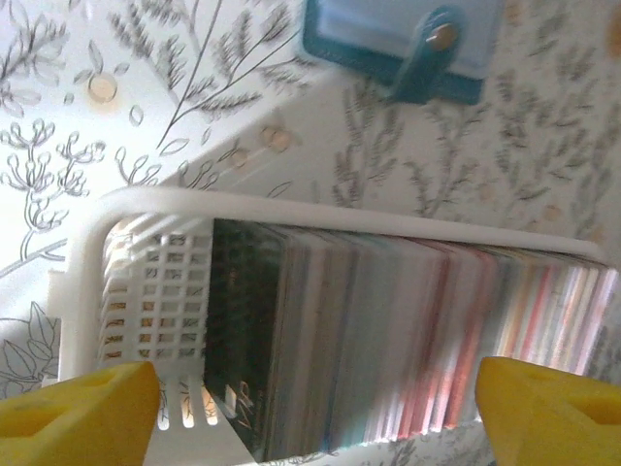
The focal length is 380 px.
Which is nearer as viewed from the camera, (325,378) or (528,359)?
(325,378)

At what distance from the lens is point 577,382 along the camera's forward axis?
0.074m

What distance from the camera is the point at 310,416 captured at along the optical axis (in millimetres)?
137

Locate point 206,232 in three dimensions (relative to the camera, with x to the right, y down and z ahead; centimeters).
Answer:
(-4.5, 0.0, 16.1)

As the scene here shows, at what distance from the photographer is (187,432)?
0.154 meters

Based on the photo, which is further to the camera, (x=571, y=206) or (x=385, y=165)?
(x=571, y=206)

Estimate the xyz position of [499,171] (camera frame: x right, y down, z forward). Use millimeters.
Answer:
(112, -37, 226)

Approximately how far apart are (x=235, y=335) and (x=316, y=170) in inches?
3.21

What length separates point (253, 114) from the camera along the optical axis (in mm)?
159

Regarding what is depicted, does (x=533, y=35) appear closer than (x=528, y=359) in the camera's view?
No

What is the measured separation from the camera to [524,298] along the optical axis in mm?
176

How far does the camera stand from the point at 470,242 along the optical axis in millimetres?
173

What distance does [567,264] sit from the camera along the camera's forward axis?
18.4 cm

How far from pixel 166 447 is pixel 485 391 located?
0.124 metres

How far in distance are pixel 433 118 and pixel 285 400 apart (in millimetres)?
153

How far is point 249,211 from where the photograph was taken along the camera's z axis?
12.6 centimetres

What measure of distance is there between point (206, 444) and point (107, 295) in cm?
7.3

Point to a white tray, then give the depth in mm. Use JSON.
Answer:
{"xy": [292, 208], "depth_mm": 133}

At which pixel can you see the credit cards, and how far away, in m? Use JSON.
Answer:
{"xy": [408, 331], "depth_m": 0.149}
